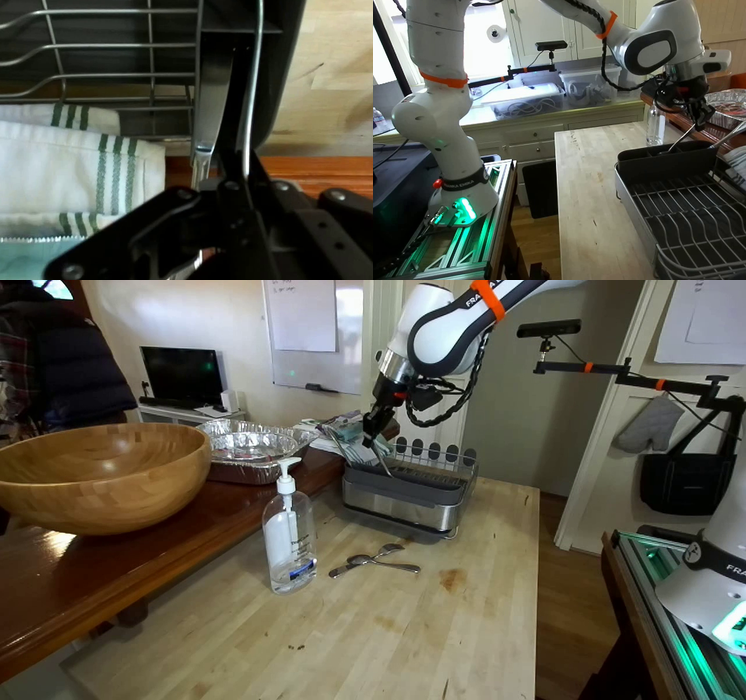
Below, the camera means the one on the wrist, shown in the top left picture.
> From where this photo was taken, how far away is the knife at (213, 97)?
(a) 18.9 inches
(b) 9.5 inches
(b) 9.5 inches
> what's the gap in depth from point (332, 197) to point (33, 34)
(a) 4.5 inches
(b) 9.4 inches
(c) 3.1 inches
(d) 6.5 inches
(d) 6.5 inches
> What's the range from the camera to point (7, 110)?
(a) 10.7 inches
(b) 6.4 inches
(a) 10.7 inches
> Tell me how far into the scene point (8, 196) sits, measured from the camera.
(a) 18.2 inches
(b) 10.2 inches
(b) 10.2 inches
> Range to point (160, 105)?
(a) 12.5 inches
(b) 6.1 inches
(a) 12.5 inches
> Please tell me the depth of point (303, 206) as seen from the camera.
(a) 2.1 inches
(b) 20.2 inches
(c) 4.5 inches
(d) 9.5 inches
(c) 4.5 inches
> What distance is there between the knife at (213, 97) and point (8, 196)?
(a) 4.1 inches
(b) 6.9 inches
(b) 6.9 inches
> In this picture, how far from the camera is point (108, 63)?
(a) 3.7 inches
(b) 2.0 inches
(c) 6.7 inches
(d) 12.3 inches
(d) 12.3 inches
